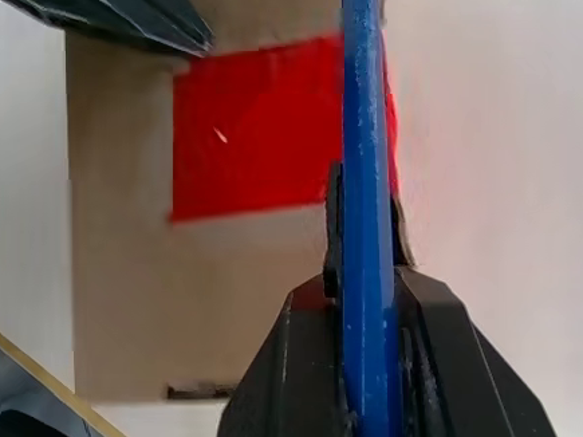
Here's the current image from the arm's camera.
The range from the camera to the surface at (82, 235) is 14.8 cm.
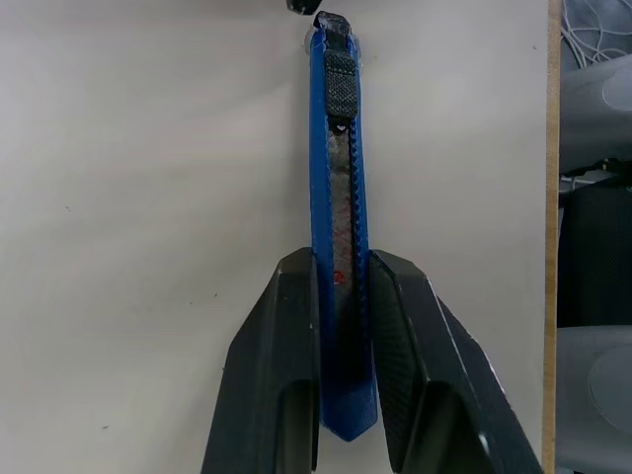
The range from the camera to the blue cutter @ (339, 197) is 9.9 cm.
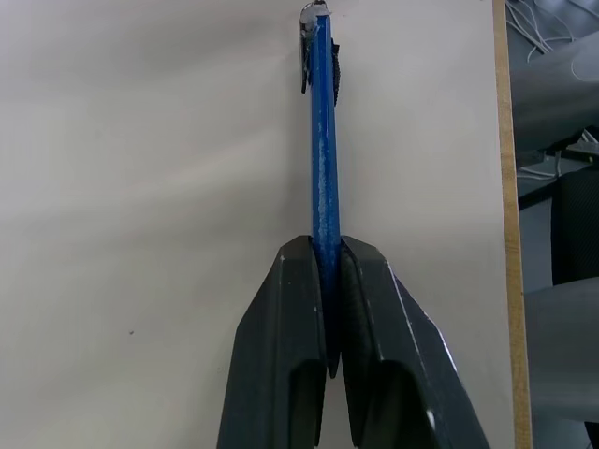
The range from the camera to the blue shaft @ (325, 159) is 10.1 cm.
